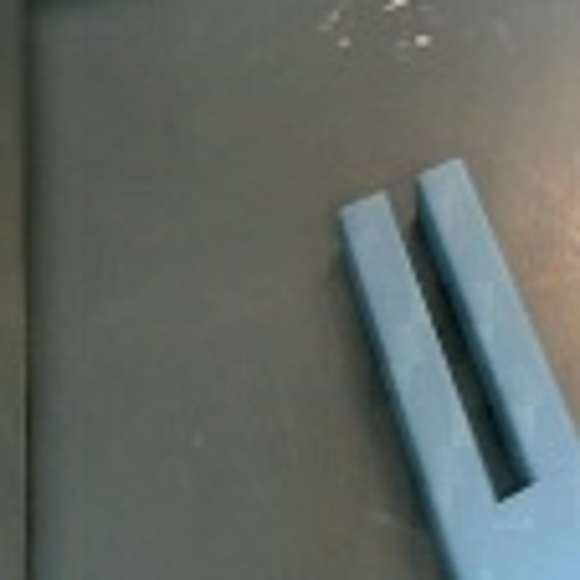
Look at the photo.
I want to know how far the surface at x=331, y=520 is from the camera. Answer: 215 mm
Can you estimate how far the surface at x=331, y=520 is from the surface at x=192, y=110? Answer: 114 mm
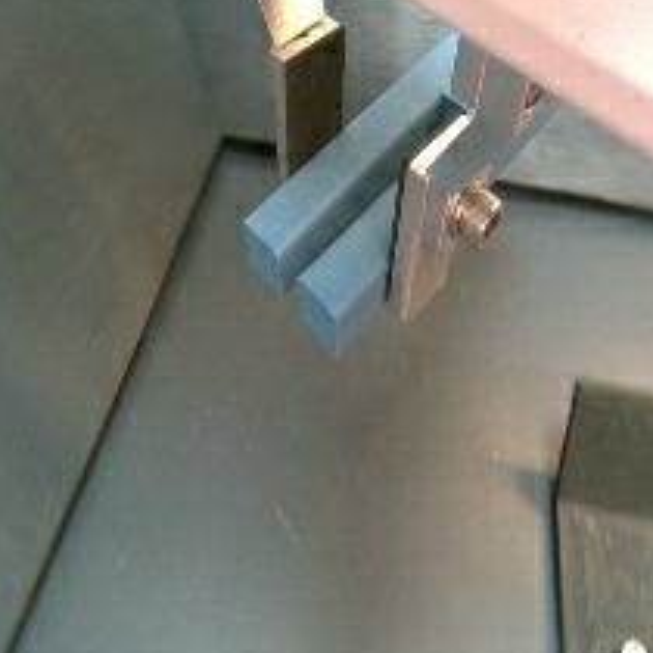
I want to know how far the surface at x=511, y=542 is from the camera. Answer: 207 mm
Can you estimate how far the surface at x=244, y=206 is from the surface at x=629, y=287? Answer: 225 mm
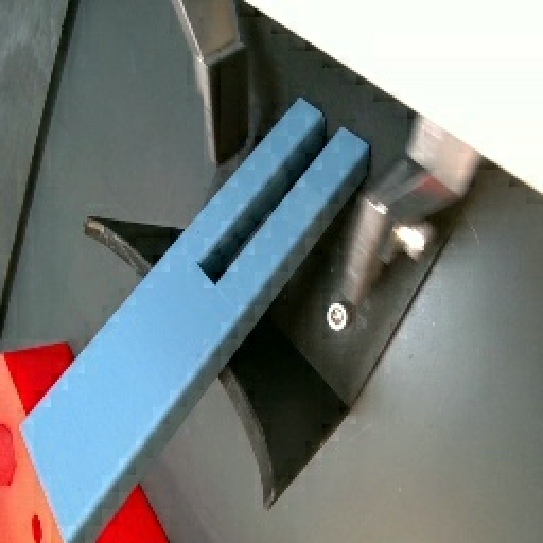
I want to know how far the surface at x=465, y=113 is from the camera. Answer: 65 mm
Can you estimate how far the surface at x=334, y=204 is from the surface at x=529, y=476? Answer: 108 mm
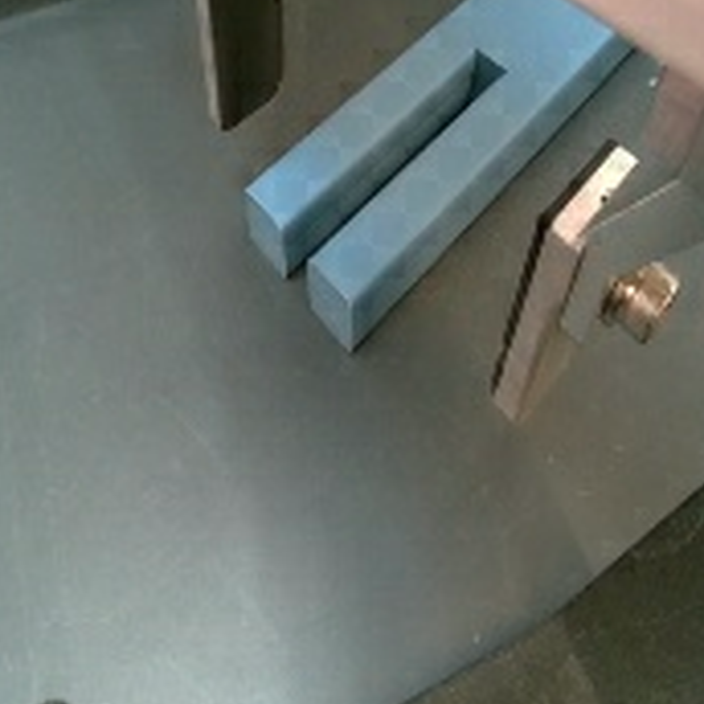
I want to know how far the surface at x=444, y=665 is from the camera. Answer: 128 mm
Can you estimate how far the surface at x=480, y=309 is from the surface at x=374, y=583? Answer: 61 mm
